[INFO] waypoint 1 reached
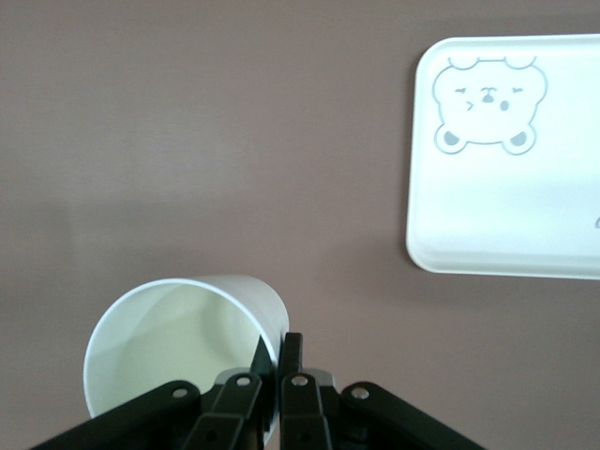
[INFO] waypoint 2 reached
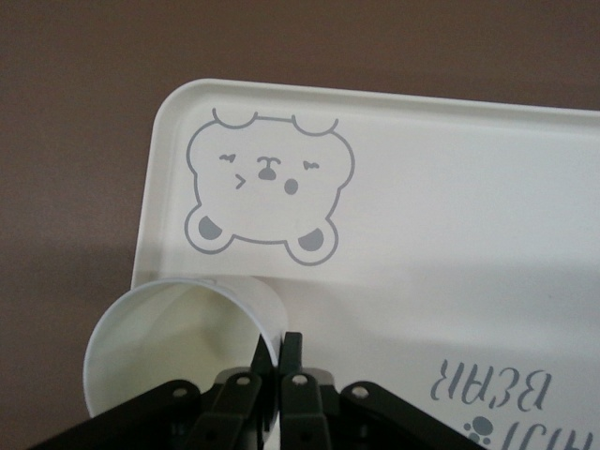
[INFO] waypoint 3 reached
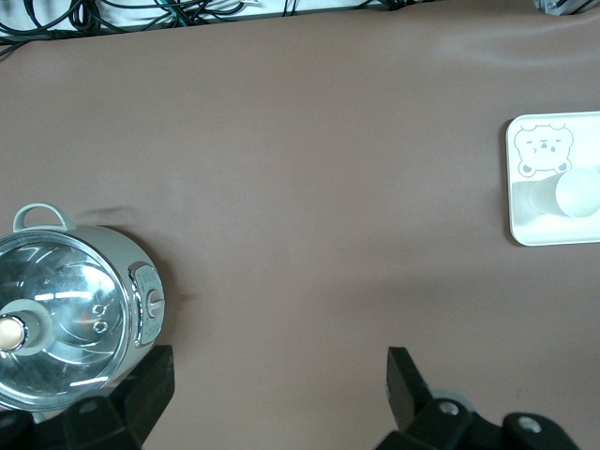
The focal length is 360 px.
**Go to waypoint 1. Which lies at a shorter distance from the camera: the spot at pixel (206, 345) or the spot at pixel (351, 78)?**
spot at pixel (206, 345)

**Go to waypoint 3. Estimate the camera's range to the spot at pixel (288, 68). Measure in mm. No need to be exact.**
611

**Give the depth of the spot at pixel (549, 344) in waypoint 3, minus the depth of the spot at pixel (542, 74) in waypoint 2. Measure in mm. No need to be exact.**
404

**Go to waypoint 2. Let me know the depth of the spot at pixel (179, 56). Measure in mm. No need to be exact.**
235

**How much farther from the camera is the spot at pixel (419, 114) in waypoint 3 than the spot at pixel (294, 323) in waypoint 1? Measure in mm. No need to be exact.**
214

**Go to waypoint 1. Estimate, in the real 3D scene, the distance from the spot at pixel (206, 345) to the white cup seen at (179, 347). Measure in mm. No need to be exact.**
20

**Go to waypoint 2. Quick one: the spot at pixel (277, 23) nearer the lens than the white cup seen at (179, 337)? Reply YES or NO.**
NO

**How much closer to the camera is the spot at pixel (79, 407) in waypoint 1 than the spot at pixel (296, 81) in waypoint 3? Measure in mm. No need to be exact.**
159

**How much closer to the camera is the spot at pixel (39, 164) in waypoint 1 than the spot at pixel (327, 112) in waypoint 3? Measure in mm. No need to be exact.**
203

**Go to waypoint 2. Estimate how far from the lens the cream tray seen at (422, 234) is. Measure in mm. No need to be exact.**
214

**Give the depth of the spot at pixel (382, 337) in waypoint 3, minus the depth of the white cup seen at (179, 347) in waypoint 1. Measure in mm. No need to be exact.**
430

